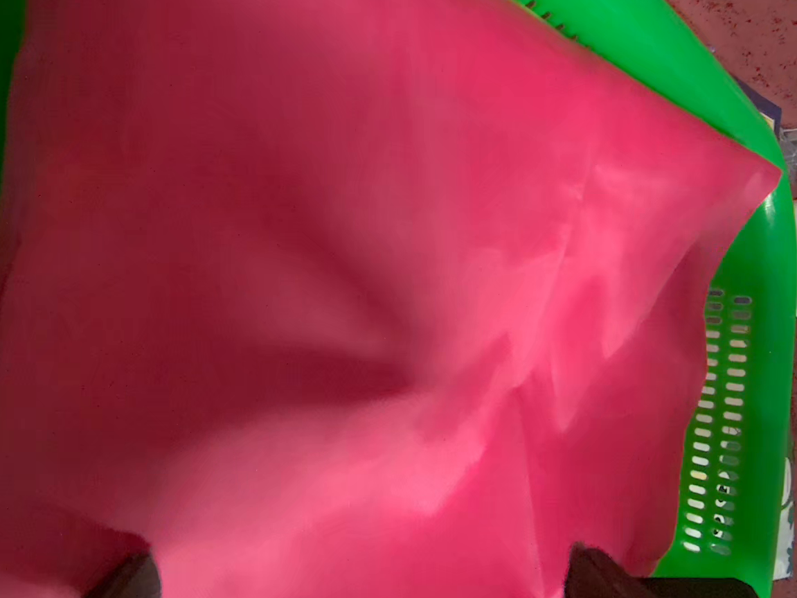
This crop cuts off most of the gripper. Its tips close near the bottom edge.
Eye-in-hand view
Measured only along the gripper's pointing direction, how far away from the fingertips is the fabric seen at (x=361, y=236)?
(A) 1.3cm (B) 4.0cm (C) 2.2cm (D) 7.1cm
B
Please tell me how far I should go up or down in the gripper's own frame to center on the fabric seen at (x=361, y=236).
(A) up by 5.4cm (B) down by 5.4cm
A
